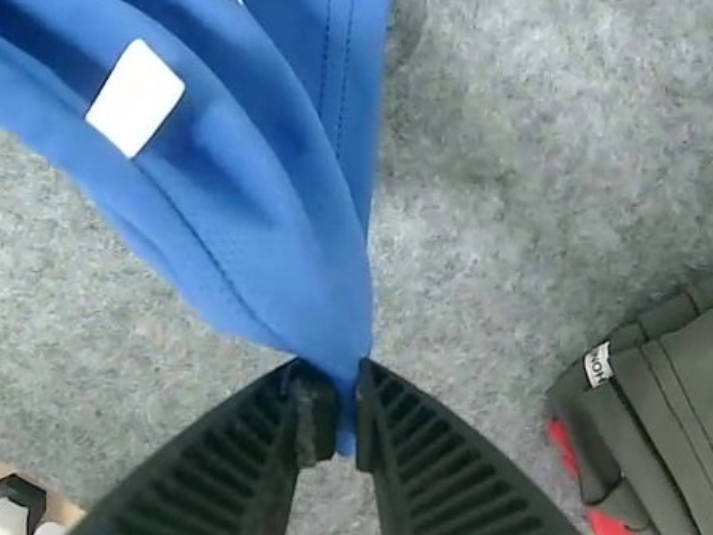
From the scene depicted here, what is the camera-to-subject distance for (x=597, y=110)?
0.240 metres

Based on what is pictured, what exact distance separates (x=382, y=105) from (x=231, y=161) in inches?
3.87

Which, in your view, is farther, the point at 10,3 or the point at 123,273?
the point at 123,273

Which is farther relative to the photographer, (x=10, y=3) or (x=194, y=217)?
(x=10, y=3)

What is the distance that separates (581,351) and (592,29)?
0.374ft

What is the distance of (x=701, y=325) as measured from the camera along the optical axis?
0.758ft

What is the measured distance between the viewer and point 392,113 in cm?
23.5

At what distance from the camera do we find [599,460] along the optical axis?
0.803ft

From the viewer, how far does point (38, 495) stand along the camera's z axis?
0.259 m

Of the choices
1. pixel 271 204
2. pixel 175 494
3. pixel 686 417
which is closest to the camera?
pixel 175 494

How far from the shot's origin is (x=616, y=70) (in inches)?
9.35

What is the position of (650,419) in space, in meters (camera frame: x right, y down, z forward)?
(0.096, 0.050, 0.232)

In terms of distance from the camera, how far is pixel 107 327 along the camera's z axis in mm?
246

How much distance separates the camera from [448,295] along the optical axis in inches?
9.98

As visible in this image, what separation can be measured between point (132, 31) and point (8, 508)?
177 millimetres

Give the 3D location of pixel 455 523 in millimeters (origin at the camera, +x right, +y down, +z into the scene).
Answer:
(13, 33, 92)
